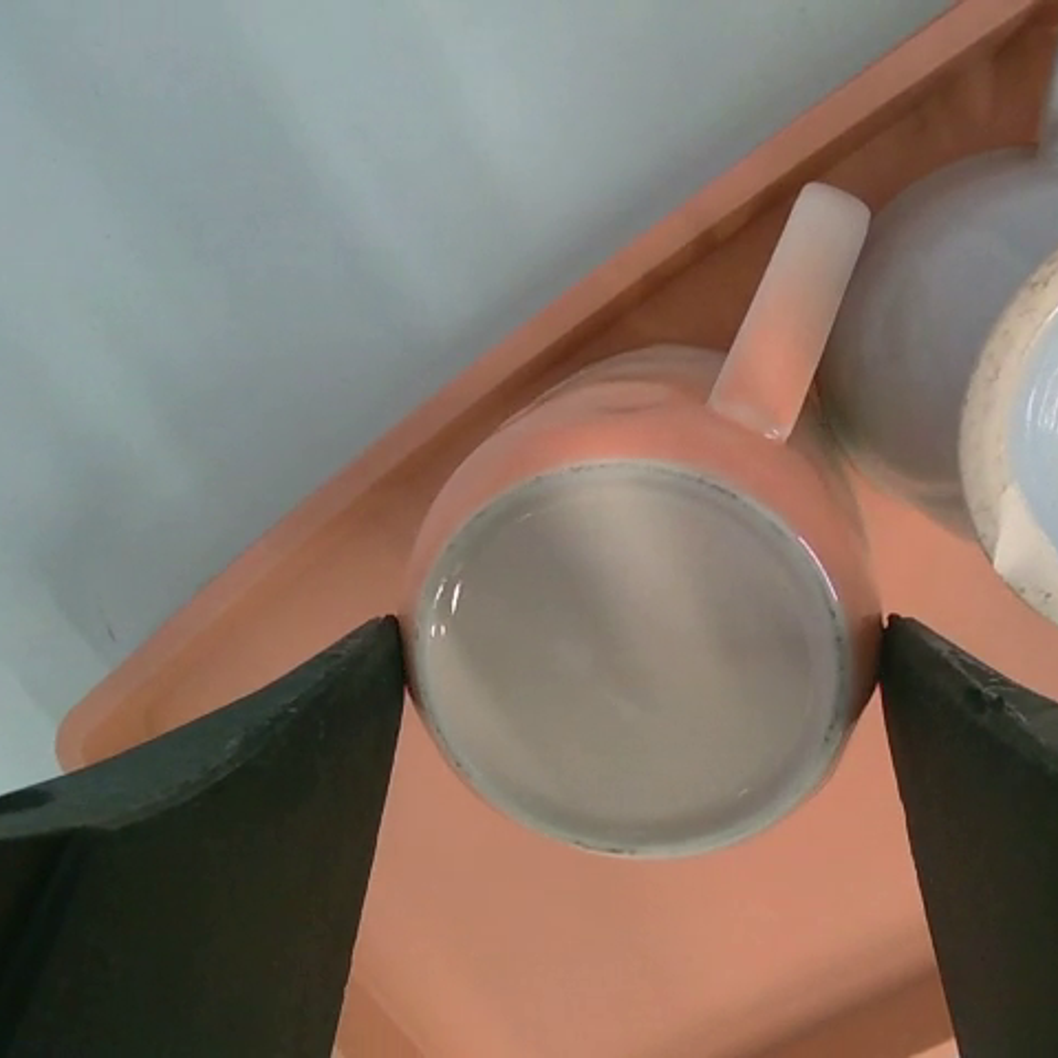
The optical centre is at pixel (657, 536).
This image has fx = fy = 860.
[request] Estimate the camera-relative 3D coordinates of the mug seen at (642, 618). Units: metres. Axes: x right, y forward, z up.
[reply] (-0.001, 0.134, -0.013)
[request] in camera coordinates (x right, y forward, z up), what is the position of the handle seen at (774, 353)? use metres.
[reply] (0.020, 0.140, 0.029)
